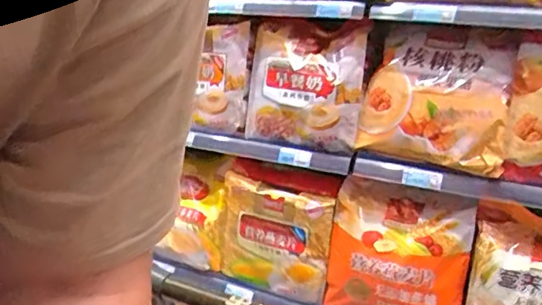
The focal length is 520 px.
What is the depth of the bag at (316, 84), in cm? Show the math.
Endpoints: (315, 22), (298, 144)
Real size ≈ 29.9 cm
Size in the image = √((315 - 298)² + (144 - 22)²) = 123 px
Distance = focal length · real size / size in the image = 520 · 29.9 / 123 = 126.4 cm
